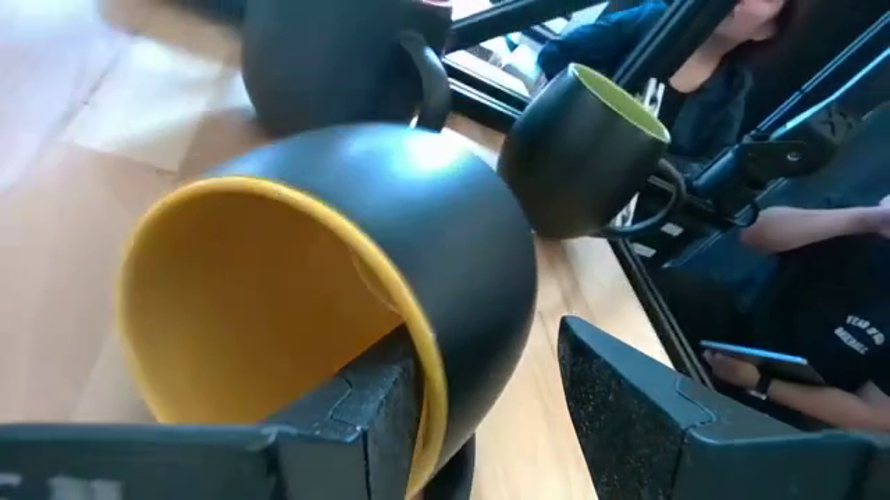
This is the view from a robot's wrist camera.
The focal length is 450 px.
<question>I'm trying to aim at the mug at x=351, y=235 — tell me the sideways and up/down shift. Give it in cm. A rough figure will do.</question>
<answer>left 3 centimeters, up 3 centimeters</answer>
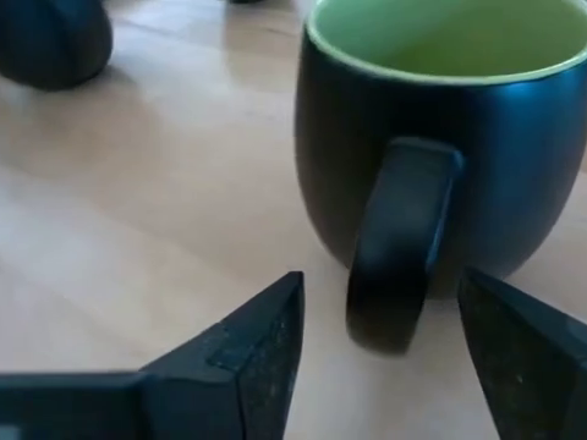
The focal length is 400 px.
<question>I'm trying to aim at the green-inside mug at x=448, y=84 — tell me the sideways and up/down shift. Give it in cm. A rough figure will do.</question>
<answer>right 1 centimeter, up 5 centimeters</answer>
